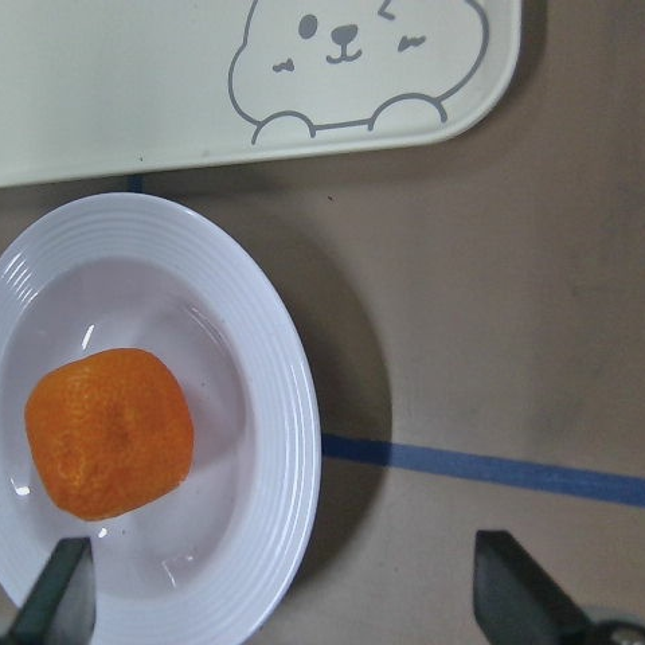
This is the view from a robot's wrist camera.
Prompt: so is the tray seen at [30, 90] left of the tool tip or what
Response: Yes.

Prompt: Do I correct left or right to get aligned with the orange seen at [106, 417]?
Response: Left.

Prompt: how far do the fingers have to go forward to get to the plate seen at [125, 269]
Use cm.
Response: 14.5 centimetres.

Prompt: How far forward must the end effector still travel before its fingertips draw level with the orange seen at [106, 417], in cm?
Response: 9.1 centimetres.

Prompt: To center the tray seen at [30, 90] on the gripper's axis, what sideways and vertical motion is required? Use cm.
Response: 13.2 centimetres left, 17.5 centimetres up.

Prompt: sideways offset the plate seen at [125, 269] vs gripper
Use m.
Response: 0.064 metres left.

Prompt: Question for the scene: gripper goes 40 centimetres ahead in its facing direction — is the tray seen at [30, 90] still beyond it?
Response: No.

